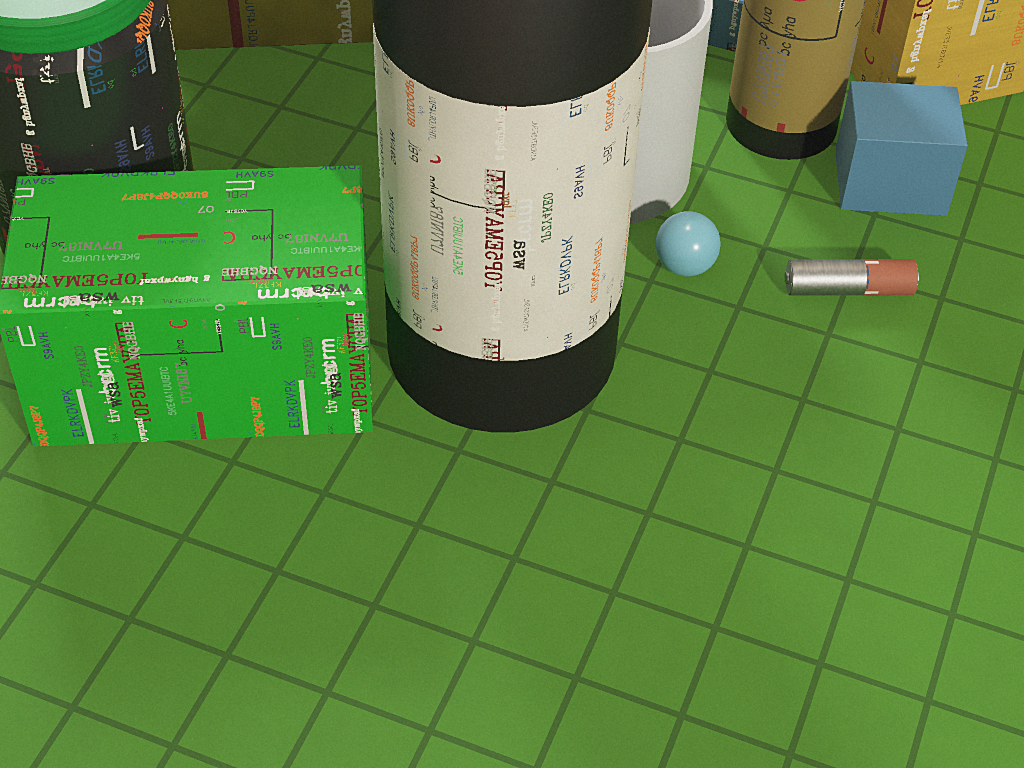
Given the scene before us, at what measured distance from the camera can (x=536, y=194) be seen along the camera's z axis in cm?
55.4

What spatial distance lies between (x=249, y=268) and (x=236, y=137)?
0.549ft

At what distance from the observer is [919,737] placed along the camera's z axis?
1.849ft

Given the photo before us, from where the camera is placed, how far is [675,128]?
2.258 feet

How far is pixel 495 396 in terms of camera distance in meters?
0.627

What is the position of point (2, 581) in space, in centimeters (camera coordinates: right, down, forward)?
(-17.4, 6.7, 59.5)

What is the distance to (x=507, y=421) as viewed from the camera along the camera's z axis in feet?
2.094

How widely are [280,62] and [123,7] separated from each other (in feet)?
0.609

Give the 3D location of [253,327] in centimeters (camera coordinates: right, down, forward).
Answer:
(-8.8, -1.9, 59.4)

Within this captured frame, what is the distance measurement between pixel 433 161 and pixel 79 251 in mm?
135

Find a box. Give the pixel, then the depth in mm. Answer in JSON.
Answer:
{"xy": [188, 305], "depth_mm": 584}

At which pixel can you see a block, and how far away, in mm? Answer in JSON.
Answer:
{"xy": [900, 148], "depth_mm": 699}

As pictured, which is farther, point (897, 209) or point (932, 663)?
point (897, 209)

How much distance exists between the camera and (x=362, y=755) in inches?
21.83

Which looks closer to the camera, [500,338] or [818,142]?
[500,338]

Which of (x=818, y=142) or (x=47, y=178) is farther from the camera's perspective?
(x=818, y=142)

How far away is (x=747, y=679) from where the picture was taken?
1.891 ft

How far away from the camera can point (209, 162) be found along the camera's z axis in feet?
2.414

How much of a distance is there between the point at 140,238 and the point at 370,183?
0.148m
